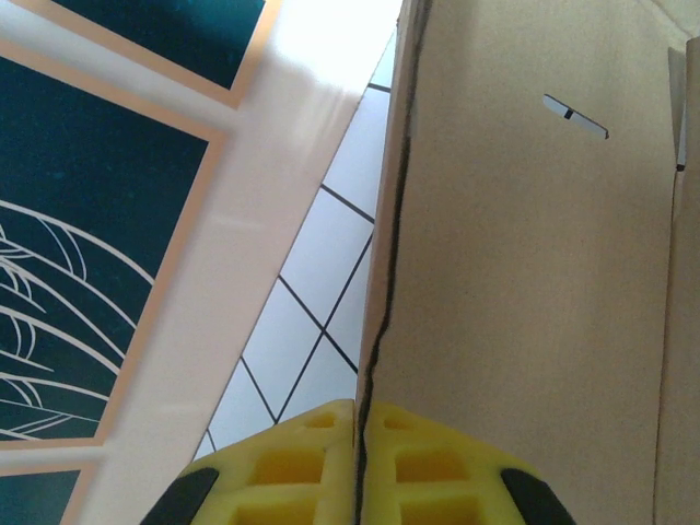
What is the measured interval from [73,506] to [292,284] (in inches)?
12.88

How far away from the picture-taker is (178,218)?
0.361 meters

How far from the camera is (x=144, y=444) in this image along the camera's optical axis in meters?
0.451

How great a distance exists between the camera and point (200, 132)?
33.8 cm

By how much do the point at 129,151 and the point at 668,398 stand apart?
14.18 inches

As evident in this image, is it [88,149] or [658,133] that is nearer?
[658,133]

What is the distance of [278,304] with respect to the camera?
0.424 meters

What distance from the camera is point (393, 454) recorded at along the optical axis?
6.9 centimetres

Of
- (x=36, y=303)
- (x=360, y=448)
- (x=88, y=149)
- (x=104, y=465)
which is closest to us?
(x=360, y=448)

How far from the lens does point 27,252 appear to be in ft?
1.037

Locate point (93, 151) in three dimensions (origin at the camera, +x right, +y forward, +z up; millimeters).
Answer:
(-183, 308, 81)

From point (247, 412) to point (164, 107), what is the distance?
0.286m

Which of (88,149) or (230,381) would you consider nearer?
(88,149)

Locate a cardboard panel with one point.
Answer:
(525, 284)

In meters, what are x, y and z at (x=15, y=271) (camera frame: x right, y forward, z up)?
(-0.247, 0.318, -0.005)

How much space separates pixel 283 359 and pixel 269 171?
6.71 inches

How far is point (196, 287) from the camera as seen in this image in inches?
15.65

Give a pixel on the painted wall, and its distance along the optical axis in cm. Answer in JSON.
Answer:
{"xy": [98, 219], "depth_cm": 33.0}

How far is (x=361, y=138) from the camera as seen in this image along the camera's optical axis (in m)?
0.380
